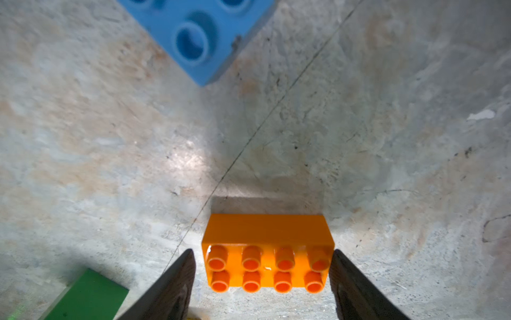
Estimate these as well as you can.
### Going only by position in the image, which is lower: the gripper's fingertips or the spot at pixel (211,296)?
The spot at pixel (211,296) is lower in the image.

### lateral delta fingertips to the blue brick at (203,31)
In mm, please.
15 millimetres left, approximately.

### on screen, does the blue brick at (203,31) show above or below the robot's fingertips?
The blue brick at (203,31) appears above the robot's fingertips in the photo.

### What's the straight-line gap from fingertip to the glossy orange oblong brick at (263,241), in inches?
About 0.7 inches straight-line.

